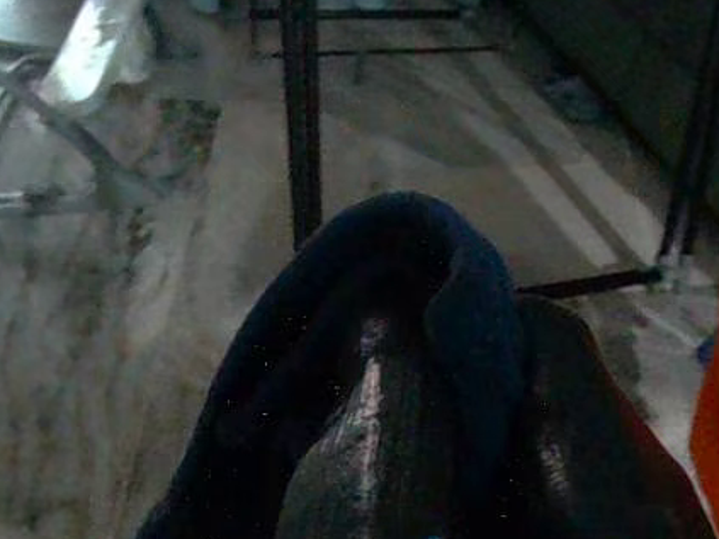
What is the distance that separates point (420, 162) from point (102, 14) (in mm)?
521

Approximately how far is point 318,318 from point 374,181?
3.423 ft

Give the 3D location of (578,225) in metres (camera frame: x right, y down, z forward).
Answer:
(0.366, -0.074, 1.125)

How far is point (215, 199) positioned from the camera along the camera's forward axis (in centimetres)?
105.4

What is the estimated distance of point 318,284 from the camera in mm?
93

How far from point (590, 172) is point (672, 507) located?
1246 mm

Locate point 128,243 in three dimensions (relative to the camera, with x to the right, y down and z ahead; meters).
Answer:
(-0.316, -0.034, 0.978)

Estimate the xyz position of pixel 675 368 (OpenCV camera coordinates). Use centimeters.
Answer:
(45.3, 14.2, 94.9)

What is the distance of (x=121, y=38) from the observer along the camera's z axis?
96.3cm

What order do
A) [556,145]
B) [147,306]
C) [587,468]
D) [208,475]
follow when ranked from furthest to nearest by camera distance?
[556,145], [147,306], [208,475], [587,468]

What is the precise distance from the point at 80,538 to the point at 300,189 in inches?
16.75

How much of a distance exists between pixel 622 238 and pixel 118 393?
80.1 cm

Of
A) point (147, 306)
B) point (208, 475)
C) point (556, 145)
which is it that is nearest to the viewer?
point (208, 475)

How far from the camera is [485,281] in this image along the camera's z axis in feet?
0.226

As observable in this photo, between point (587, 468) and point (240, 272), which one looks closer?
point (587, 468)

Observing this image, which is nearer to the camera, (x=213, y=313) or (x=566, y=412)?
(x=566, y=412)

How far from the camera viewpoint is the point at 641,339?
3.207 feet

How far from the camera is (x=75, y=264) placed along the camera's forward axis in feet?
3.102

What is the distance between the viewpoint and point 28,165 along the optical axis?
103.5 cm

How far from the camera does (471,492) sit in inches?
2.43

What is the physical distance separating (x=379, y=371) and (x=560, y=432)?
0.058 feet

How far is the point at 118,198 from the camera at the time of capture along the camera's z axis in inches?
37.13

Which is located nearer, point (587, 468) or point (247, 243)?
point (587, 468)
